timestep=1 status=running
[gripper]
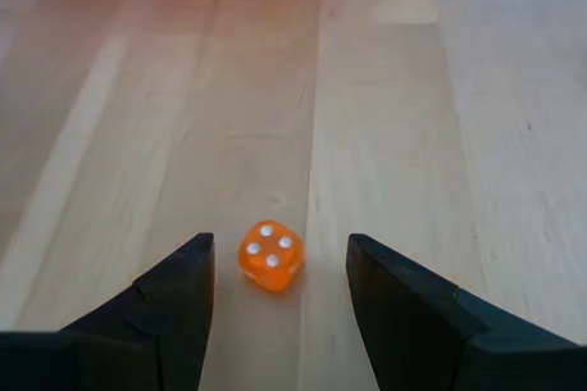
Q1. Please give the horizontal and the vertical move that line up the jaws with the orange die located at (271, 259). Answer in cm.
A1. left 0.1cm, then down 0.5cm

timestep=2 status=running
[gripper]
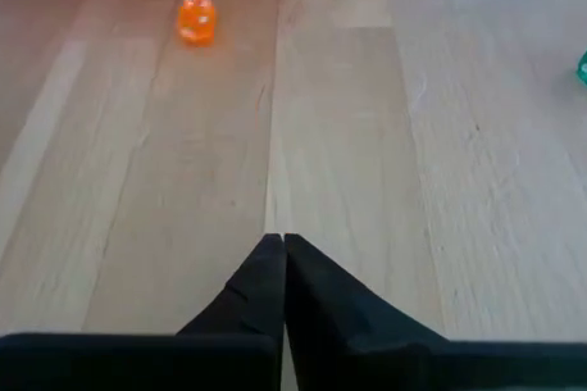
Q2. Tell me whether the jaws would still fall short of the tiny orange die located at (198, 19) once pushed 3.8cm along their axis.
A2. yes

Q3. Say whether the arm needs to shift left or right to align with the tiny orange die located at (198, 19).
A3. left

